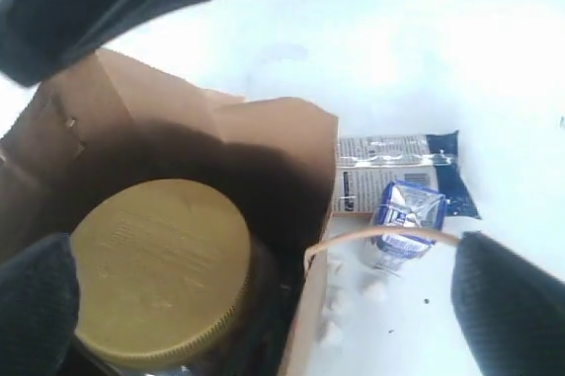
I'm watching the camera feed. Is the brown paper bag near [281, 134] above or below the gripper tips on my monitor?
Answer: The brown paper bag near [281, 134] appears above the gripper tips in the photo.
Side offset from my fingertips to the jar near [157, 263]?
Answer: 4.8 cm to the left to line up with the jar near [157, 263].
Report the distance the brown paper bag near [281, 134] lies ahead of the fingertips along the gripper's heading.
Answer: 13.9 cm.
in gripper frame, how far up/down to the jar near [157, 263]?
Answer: In the end effector's frame, the vertical correction needed to align with the jar near [157, 263] is 6.2 cm down.
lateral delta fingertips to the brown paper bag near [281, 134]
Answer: It comes to 1.0 cm to the right.
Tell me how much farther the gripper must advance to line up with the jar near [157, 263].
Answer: 9.0 cm along the approach axis.
